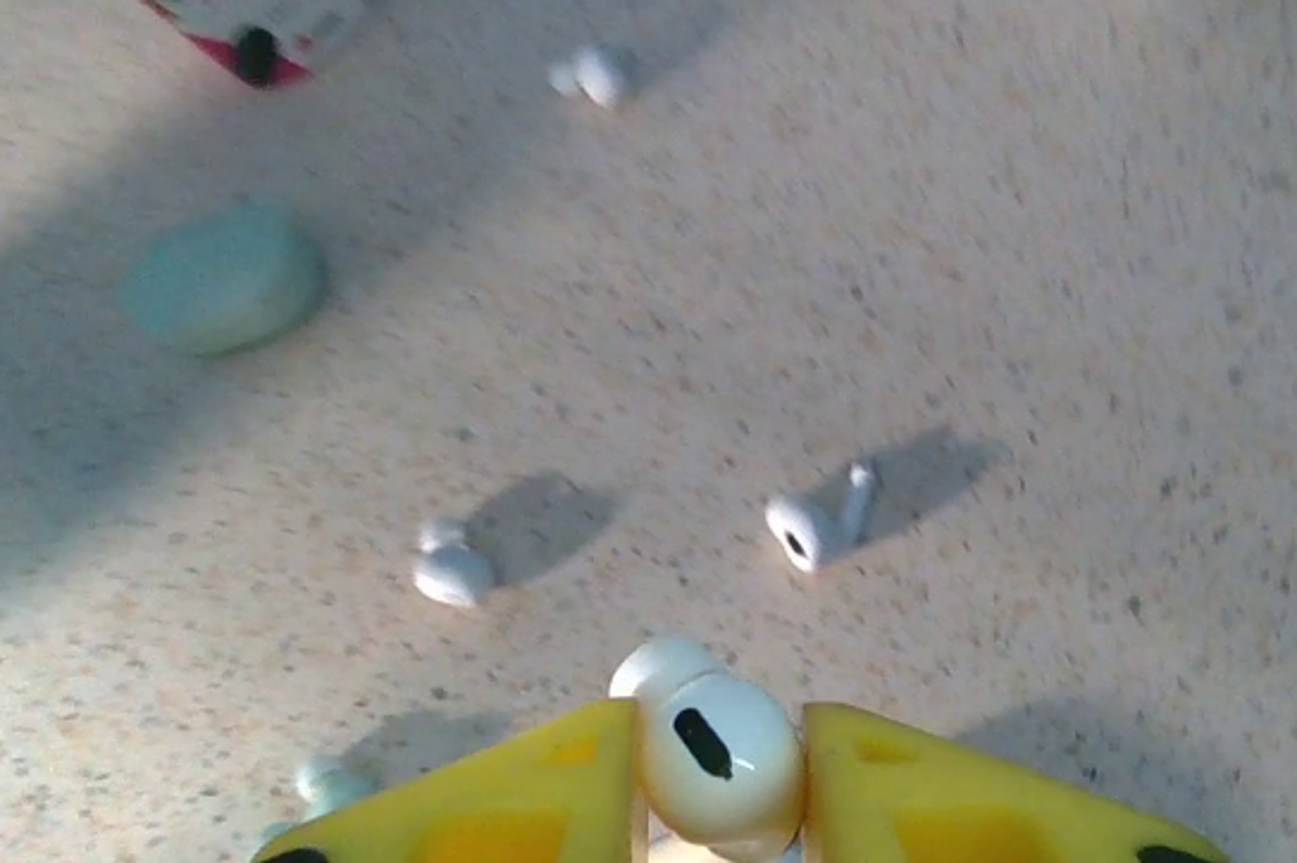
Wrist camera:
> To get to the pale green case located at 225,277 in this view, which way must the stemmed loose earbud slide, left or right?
Left
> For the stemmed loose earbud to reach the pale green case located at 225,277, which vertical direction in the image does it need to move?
Up
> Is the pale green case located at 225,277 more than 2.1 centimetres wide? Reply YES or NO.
YES
